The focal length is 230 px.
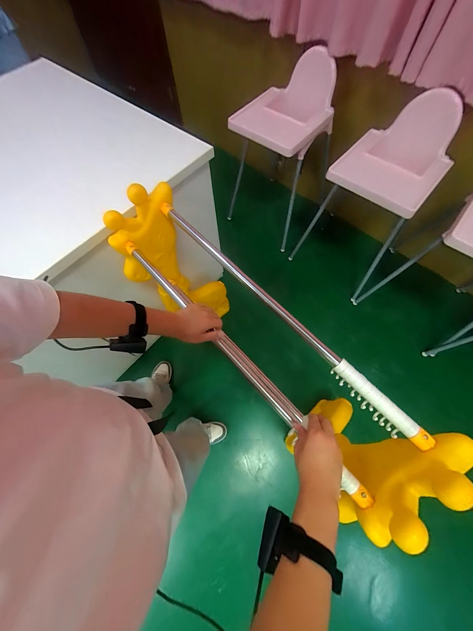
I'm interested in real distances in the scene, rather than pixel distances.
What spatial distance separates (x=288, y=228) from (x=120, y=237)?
4.384 ft

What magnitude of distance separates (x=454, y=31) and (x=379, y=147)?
421mm

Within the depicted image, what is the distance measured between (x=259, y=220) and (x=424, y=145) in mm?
1096

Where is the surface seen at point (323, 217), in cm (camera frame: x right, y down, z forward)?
(68.4, -77.0, 180.0)

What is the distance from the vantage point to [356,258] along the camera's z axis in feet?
5.963

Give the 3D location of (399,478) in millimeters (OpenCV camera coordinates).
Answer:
(298, 297, 418)

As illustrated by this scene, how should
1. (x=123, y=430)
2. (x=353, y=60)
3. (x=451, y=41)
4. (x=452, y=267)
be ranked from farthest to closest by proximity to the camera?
(x=452, y=267), (x=353, y=60), (x=451, y=41), (x=123, y=430)

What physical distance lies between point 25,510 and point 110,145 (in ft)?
4.664

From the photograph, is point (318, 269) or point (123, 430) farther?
point (318, 269)

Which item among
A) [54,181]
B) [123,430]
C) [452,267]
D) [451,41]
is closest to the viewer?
[123,430]

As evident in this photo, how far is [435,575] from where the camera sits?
1.380 m

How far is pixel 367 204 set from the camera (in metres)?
1.637

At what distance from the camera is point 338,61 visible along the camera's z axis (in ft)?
4.029

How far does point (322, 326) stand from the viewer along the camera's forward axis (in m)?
1.949

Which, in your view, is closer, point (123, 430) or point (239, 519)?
point (123, 430)

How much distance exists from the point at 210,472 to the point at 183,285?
1.025m

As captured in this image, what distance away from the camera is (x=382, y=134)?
120.2 cm

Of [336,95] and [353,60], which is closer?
[353,60]

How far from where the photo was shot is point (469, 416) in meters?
1.496

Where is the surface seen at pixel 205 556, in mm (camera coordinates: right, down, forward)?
(-147, 1128, 1072)

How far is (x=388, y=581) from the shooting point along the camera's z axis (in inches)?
41.25

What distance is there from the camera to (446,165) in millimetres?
1073

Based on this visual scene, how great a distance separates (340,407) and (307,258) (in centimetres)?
127.6
